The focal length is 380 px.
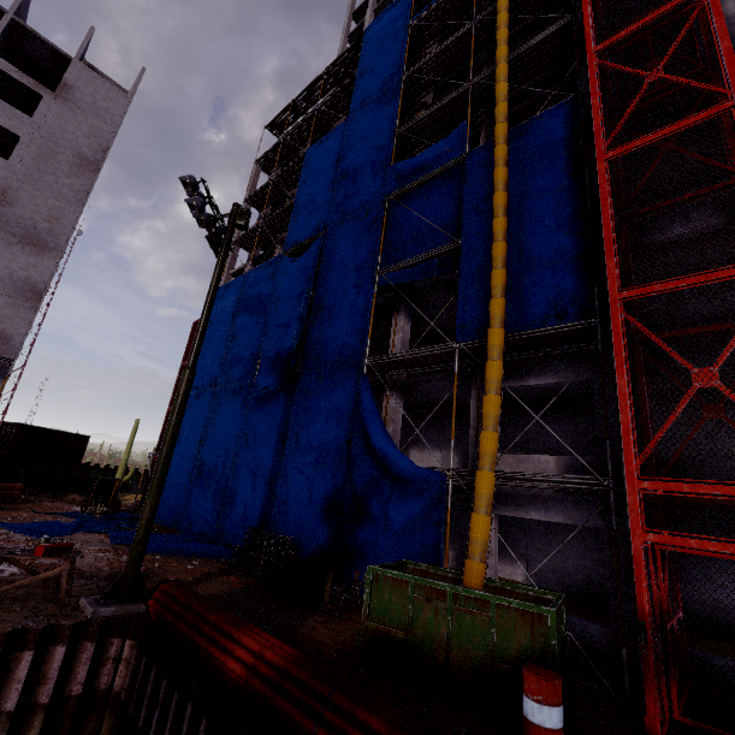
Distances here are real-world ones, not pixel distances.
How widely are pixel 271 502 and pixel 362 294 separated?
955 cm

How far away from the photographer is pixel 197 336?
10950 mm

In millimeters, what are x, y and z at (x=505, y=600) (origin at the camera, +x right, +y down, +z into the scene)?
(2446, 4118, 6865)

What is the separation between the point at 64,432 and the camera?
35023 millimetres

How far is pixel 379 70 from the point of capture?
2189 cm

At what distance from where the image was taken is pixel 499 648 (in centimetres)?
674

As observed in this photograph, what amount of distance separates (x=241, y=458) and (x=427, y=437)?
9.15m

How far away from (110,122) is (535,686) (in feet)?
140

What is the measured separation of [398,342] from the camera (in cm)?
1655

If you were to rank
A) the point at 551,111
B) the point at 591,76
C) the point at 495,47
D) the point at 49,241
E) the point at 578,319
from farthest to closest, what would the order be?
the point at 49,241 > the point at 495,47 > the point at 551,111 > the point at 591,76 > the point at 578,319

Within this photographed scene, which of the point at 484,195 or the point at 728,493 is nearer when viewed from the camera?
the point at 728,493

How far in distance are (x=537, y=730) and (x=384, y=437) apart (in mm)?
7821

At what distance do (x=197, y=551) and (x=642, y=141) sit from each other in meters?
19.6

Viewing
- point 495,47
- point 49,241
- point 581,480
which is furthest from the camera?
point 49,241

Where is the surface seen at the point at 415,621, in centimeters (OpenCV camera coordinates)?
(94, 493, 756)

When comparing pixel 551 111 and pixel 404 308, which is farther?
pixel 404 308

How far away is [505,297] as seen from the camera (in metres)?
11.7

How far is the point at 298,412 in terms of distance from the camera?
1682 centimetres

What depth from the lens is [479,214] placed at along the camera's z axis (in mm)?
13404

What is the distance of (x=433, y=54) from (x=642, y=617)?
76.0 feet

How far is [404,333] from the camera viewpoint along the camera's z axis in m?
16.8

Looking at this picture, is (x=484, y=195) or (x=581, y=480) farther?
(x=484, y=195)

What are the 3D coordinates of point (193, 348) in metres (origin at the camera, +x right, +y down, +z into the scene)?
(-4.91, -0.55, 10.84)
